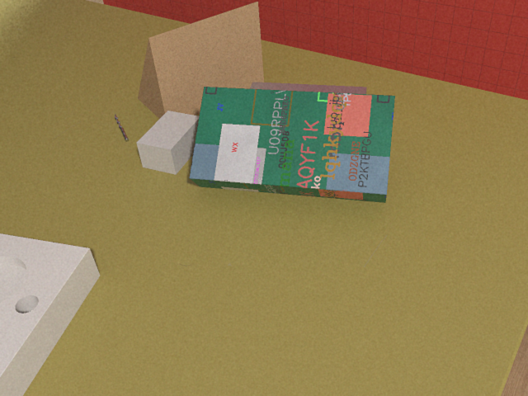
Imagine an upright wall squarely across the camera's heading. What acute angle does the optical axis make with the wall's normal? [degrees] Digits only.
40
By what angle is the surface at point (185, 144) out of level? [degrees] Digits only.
90
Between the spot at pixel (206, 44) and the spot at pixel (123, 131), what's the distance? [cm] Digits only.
13.2
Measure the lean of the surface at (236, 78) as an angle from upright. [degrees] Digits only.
0
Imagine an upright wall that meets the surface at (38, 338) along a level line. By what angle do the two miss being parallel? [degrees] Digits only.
0
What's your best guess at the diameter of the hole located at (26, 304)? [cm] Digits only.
1.6
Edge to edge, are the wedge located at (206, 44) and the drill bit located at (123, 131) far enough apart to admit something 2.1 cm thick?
yes
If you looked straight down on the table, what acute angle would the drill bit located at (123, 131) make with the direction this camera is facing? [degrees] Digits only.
21
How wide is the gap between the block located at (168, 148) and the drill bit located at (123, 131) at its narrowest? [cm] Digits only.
4.0
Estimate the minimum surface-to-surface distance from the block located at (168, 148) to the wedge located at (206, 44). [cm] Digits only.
1.8
